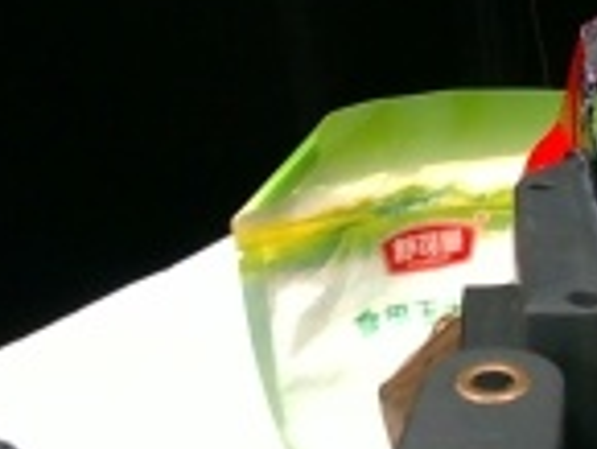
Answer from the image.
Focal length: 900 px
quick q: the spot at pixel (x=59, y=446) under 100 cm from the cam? Yes
